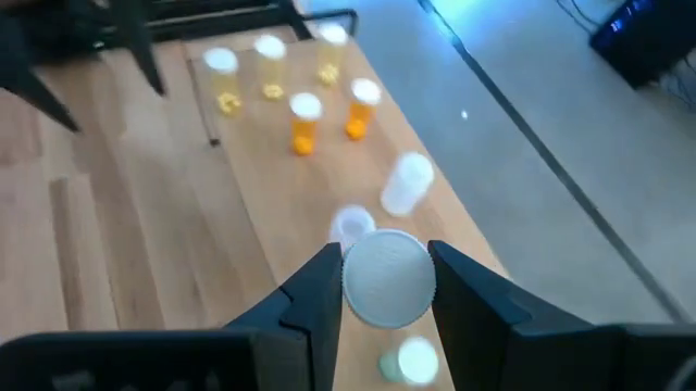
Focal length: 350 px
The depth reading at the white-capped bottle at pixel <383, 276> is 0.098 m.
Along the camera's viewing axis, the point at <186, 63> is 0.572 m out.
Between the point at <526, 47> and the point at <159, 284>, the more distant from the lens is the point at <526, 47>.
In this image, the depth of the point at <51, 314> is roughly 0.373 m.
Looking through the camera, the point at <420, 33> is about 2.150 m away.
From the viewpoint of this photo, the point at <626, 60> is 2.300 m away.
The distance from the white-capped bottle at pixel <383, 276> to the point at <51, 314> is 0.446 m.
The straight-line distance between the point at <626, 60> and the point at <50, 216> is 3.014 m.
